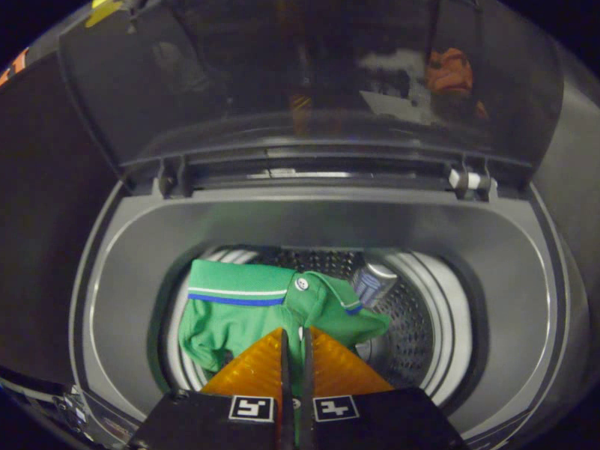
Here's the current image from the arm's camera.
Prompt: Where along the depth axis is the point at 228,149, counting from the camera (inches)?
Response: 6.2 inches.

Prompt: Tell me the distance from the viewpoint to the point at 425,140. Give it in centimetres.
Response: 13.8 centimetres.

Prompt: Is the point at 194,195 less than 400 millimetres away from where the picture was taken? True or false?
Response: True.

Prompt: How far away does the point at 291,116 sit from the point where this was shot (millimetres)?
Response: 143 millimetres.

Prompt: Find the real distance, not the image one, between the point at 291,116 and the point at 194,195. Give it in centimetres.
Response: 9.4 centimetres.

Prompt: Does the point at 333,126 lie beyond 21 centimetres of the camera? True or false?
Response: False.

